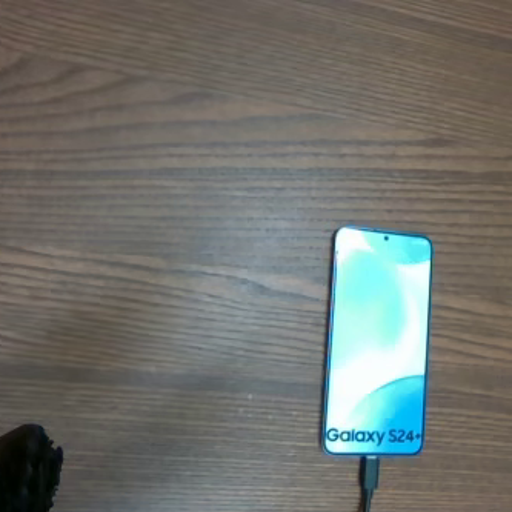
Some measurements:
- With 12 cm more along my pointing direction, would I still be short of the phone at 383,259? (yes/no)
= yes
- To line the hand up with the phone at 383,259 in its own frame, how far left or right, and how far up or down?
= right 6.1 cm and down 7.3 cm
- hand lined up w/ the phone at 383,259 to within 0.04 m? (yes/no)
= no
